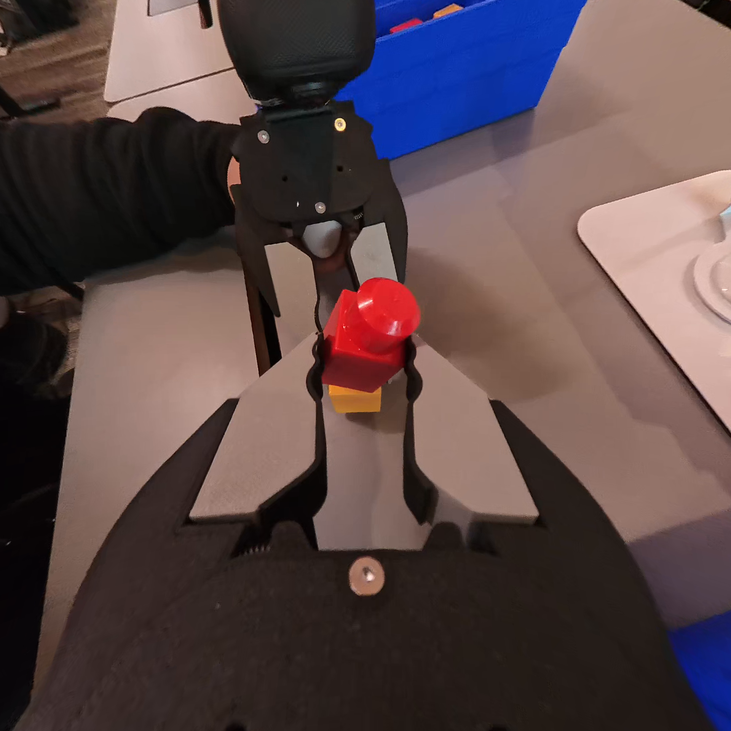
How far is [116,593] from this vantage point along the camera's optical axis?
51 millimetres

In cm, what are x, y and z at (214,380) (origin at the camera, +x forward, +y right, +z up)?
(24.6, -12.1, -1.2)

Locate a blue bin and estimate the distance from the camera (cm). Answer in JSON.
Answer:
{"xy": [455, 79], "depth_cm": 27.4}

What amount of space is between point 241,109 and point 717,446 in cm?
58.0

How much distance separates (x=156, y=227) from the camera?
0.273 meters

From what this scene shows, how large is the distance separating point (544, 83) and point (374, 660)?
0.463 metres

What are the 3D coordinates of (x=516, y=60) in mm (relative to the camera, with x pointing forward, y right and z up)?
(280, 138, 278)

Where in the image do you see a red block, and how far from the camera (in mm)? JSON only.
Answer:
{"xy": [367, 336], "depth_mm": 116}

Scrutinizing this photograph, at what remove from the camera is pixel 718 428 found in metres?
0.193

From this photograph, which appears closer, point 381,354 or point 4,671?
point 381,354

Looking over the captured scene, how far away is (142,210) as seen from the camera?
10.19 inches

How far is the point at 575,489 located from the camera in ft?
0.223

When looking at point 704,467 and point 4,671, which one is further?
point 4,671

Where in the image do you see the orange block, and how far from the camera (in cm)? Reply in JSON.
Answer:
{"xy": [356, 399], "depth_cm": 19.0}

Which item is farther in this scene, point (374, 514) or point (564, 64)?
point (564, 64)

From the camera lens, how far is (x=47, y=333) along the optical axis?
1197 mm

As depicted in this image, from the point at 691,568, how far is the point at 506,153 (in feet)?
1.181

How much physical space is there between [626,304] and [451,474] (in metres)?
0.253

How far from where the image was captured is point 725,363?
20.5cm

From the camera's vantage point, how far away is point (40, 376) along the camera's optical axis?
1124 millimetres
